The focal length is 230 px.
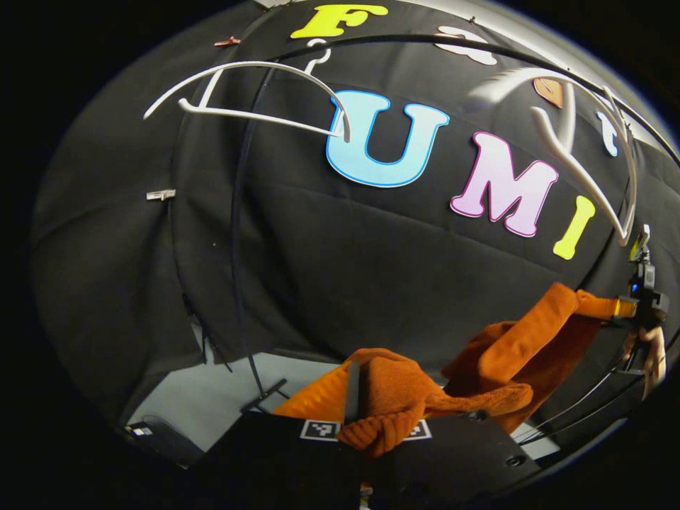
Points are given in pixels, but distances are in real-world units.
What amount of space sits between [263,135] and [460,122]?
1.884 feet

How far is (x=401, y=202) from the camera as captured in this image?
61.7cm

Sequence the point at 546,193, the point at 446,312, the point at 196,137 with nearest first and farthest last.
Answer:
the point at 546,193 < the point at 196,137 < the point at 446,312

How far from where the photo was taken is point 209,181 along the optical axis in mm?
625

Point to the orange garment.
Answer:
[514, 353]

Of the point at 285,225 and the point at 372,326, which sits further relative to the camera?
the point at 372,326

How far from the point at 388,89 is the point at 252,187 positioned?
52.0cm

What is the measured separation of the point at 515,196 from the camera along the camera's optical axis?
0.522 meters

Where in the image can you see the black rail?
(404, 39)

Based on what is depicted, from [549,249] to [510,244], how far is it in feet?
0.608

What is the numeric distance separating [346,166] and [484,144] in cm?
41.8

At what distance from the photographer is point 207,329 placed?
2.941 feet

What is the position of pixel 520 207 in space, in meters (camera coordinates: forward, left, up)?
(0.531, -0.560, 0.174)

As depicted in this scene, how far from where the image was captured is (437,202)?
599mm

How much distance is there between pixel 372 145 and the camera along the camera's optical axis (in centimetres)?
55.1

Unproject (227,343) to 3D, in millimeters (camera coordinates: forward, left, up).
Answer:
(955, 574, -491)

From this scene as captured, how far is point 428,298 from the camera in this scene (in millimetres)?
754

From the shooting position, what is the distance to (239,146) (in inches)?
22.76

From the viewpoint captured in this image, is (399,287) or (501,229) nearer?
(501,229)
